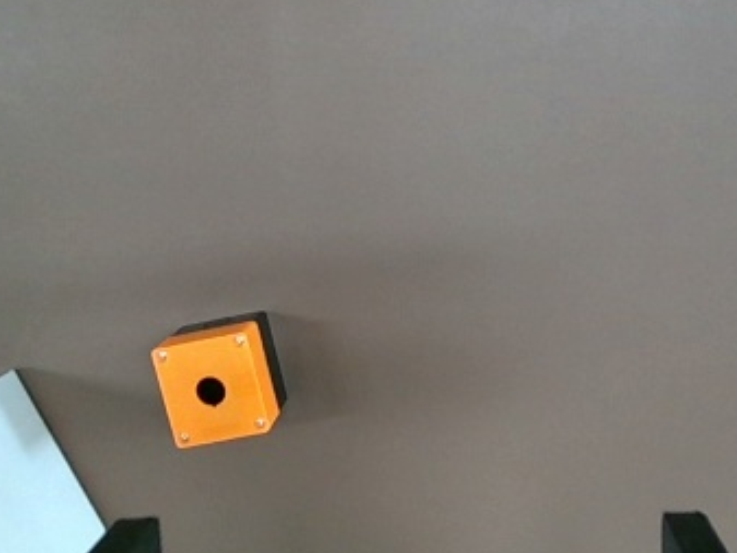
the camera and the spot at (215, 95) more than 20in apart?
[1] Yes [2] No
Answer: [1] Yes
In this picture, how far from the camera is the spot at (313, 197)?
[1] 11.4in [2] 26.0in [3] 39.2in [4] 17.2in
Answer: [2] 26.0in
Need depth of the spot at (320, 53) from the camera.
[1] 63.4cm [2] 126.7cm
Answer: [1] 63.4cm
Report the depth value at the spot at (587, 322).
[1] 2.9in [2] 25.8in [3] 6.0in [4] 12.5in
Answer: [2] 25.8in
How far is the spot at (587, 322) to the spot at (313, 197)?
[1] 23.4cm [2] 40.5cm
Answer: [1] 23.4cm
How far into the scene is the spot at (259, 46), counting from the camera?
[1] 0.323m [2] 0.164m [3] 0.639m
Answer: [3] 0.639m
